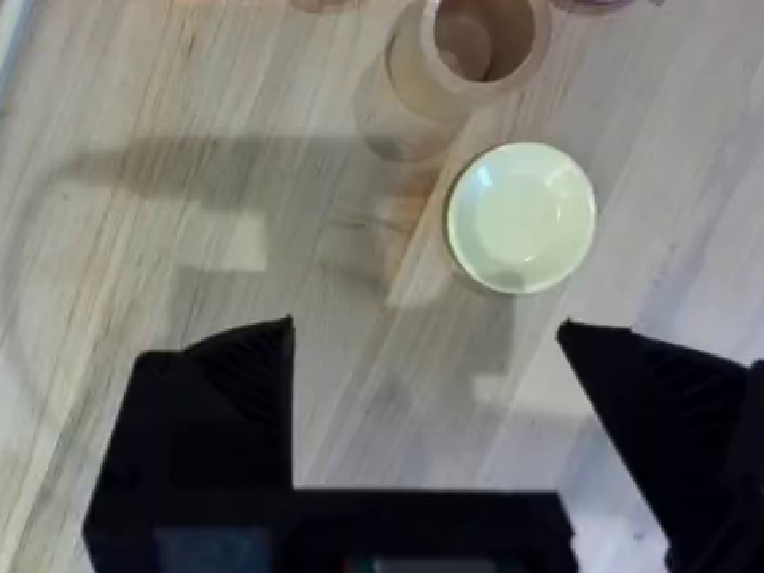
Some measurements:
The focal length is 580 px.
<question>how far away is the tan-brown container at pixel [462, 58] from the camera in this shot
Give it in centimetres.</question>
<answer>It's 30.0 cm away.</answer>
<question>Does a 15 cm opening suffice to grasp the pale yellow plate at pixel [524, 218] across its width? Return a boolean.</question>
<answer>True</answer>
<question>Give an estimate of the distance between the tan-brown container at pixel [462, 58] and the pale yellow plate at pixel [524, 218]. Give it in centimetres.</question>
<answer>About 9.1 cm.</answer>
